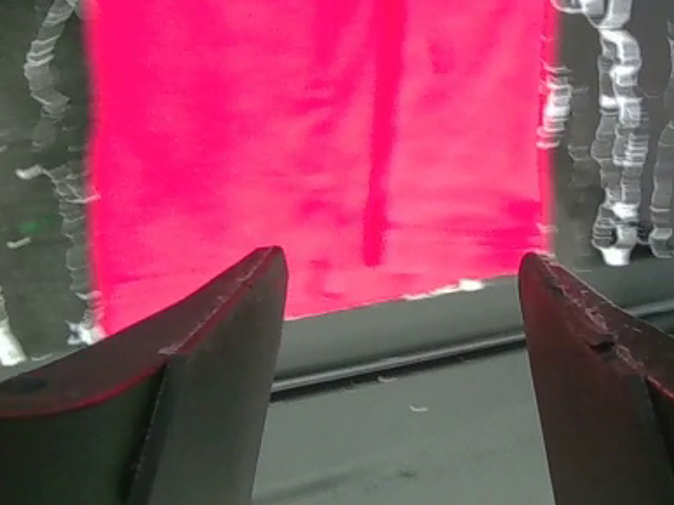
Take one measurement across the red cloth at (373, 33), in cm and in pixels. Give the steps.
True size ≈ 22.5 cm
Endpoints: (89, 47), (540, 25)
Apparent size = sqrt((540 - 89)^2 + (47 - 25)^2) = 452 px
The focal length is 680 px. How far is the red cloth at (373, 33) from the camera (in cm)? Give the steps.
Depth = focal length * true size / apparent size = 680 * 22.5 / 452 = 33.8 cm
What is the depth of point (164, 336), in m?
0.095
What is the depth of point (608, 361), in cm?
8.9
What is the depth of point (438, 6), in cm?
33.9
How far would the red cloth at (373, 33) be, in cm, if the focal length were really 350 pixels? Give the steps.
Depth = focal length * true size / apparent size = 350 * 22.5 / 452 = 17.4 cm
